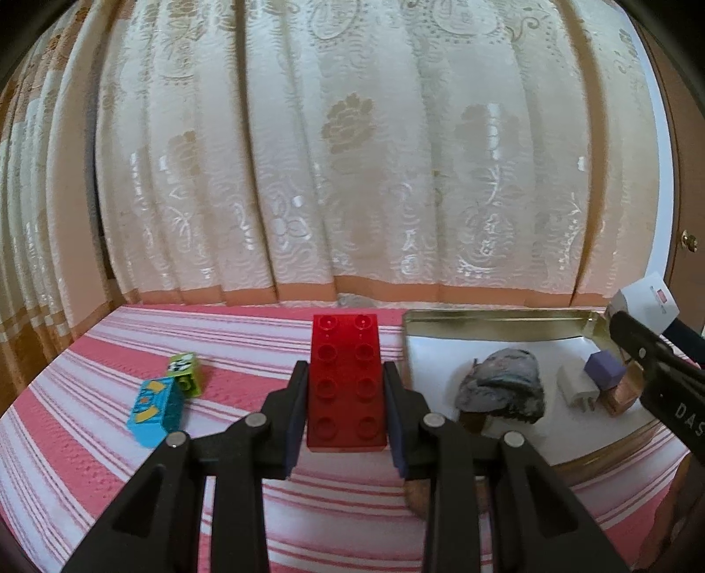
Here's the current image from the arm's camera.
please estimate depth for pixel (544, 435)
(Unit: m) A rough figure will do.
0.16 meters

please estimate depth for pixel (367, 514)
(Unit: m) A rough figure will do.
0.14 meters

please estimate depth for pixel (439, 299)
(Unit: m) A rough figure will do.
0.40 meters

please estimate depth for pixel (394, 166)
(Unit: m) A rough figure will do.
0.30 meters

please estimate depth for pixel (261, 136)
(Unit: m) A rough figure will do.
0.28 meters

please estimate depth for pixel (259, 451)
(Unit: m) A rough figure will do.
0.07 meters

